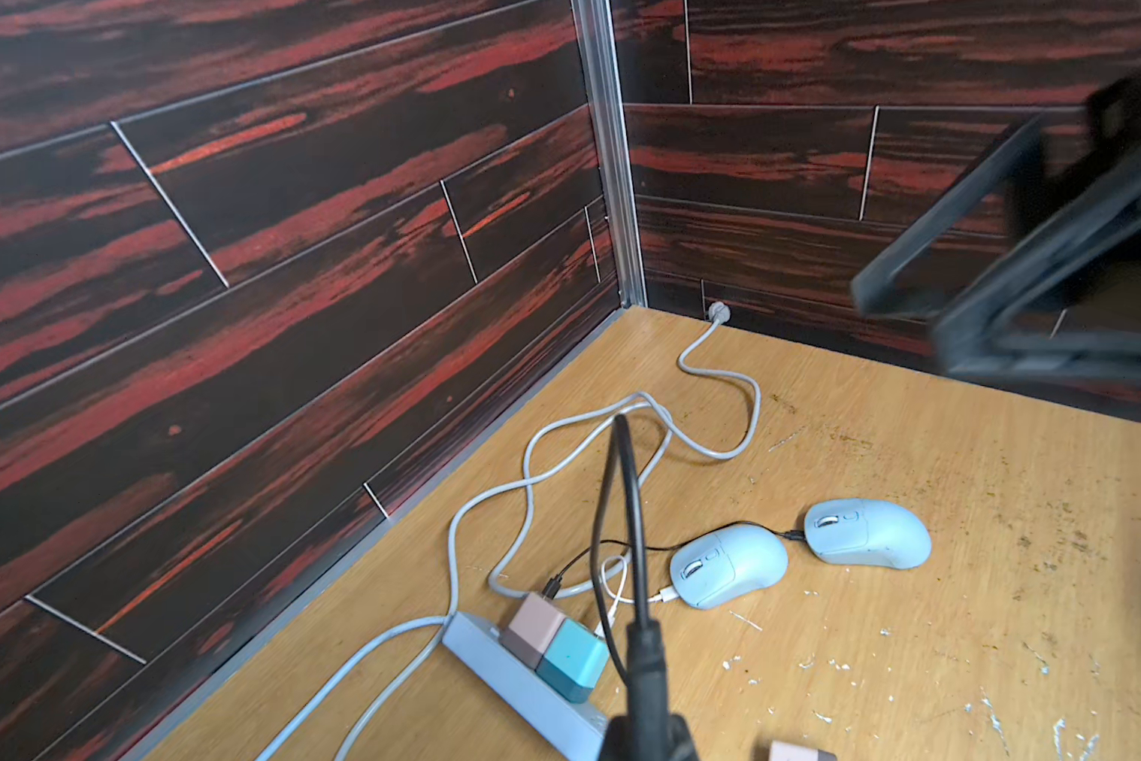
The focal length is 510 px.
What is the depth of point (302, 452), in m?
0.491
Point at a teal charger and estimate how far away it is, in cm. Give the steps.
Position in the image: (576, 656)
Endpoints: (548, 646), (598, 678)
Size in the image = sqrt((598 - 548)^2 + (678 - 646)^2) = 59 px
True size ≈ 4.4 cm
Depth = focal length * true size / size in the image = 510 * 4.4 / 59 = 38.0 cm
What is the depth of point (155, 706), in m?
0.451
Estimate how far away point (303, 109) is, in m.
0.414
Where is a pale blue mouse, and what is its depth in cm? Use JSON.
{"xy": [856, 531], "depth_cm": 44.4}
